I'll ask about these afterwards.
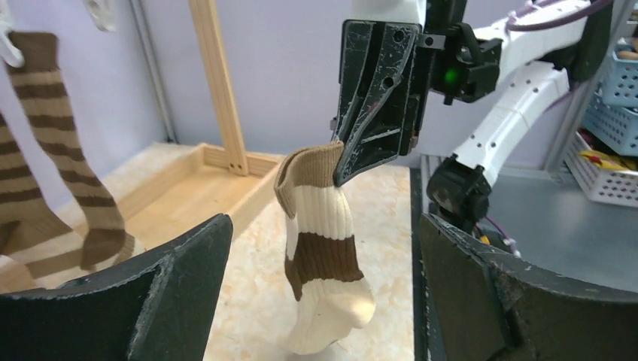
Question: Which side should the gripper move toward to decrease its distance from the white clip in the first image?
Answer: left

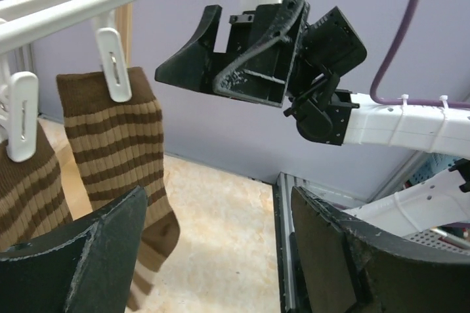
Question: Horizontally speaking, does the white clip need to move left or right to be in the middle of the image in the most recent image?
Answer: right

